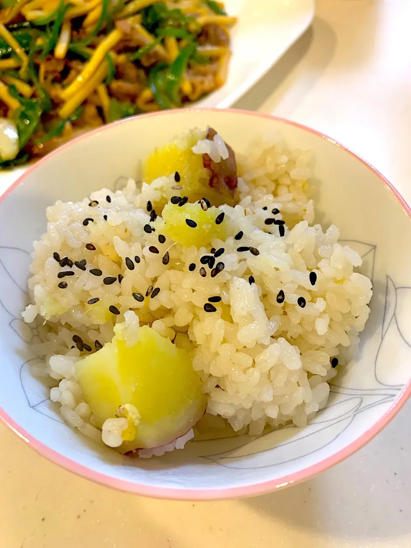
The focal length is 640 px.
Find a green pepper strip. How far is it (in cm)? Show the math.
Pixel: (177, 73)
Opposite edges: (170, 99), (190, 44)
Size in pixels = sqrt((190 - 170)^2 + (99 - 44)^2) = 59 px
Actual size: about 2.5 cm
Depth = focal length * actual size / size in pixels = 640 * 2.5 / 59 = 27.1 cm
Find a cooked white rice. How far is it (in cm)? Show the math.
Pixel: (226, 349)
Opposite edges: (28, 283), (368, 299)
Size in pixels = sqrt((368 - 28)^2 + (299 - 283)^2) = 340 px
Actual size: about 8.8 cm
Depth = focal length * actual size / size in pixels = 640 * 8.8 / 340 = 16.6 cm
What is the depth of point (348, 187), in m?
0.185
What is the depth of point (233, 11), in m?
0.304
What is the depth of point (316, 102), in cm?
26.1
